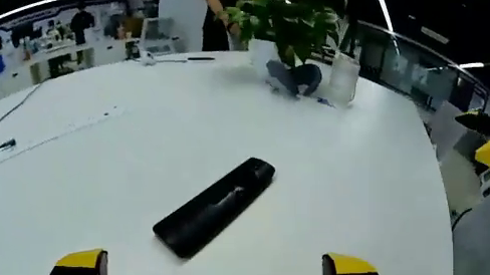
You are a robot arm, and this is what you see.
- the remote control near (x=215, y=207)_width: 0.040 metres
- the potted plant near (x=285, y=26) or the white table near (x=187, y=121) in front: The white table
